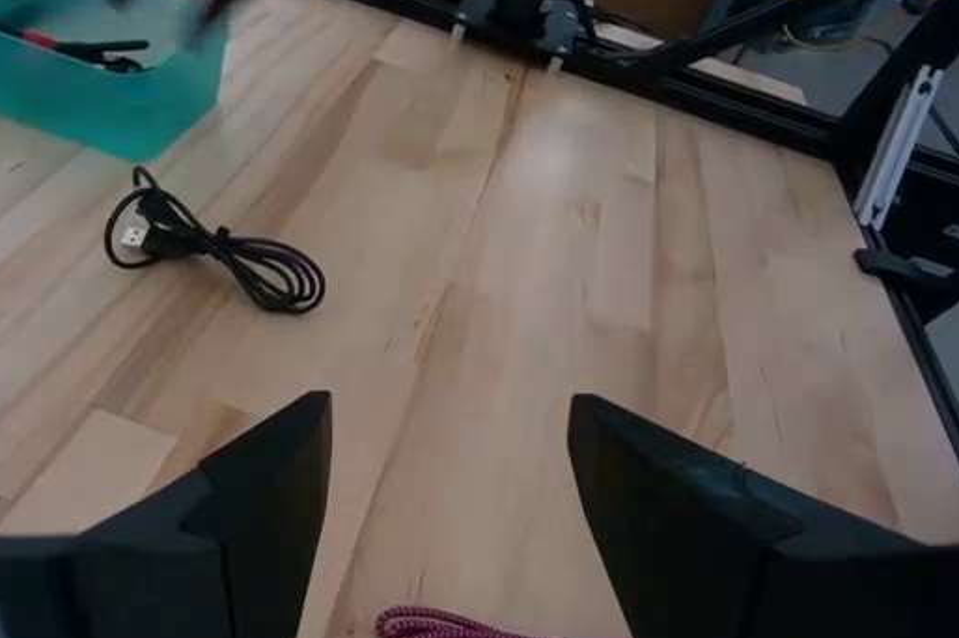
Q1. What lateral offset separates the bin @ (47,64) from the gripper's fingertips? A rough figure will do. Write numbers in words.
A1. left two hundred twenty-four millimetres

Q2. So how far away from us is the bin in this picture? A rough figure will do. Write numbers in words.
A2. three hundred fifty-eight millimetres

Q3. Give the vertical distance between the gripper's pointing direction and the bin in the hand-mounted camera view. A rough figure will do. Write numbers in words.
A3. up seventy-eight millimetres

